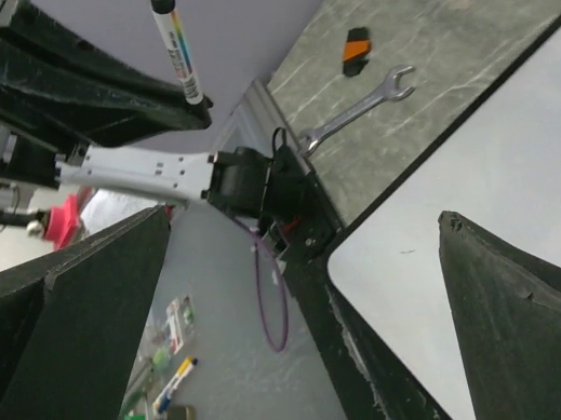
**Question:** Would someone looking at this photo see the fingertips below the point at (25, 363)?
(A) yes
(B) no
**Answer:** B

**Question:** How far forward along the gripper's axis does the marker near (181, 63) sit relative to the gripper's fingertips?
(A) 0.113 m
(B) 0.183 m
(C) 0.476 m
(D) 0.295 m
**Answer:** A

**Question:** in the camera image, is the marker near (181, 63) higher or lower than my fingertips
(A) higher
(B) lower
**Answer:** A

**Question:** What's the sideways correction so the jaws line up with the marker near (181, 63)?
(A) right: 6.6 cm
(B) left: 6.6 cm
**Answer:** B

